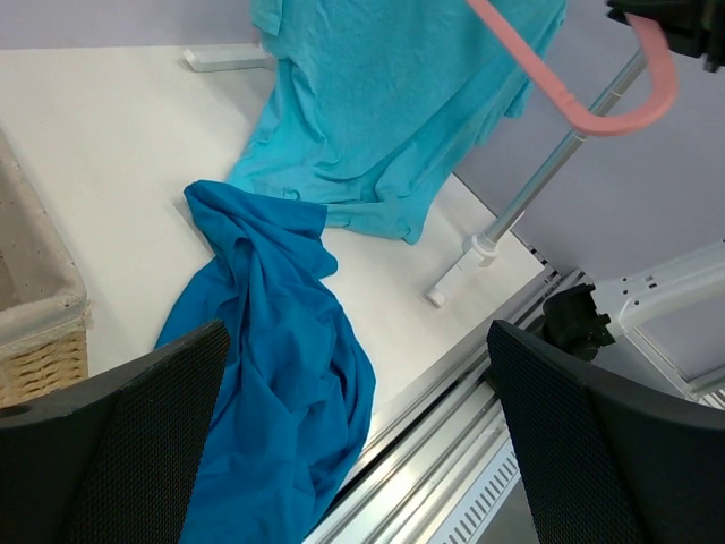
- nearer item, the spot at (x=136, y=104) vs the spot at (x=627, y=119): spot at (x=627, y=119)
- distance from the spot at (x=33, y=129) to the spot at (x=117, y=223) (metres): 0.18
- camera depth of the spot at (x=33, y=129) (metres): 0.56
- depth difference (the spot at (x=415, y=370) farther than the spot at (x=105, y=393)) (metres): 0.49
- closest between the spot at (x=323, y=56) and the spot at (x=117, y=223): spot at (x=117, y=223)
